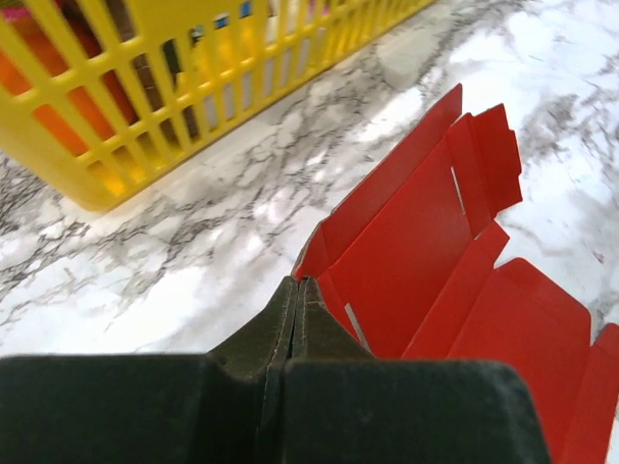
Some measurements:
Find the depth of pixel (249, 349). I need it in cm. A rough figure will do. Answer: 8 centimetres
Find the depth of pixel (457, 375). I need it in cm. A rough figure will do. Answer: 3 centimetres
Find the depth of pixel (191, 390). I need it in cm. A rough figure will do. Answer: 3 centimetres
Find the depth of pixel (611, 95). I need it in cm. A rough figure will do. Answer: 35 centimetres
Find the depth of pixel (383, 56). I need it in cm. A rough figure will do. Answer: 34 centimetres
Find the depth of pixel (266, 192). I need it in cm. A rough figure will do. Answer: 28 centimetres
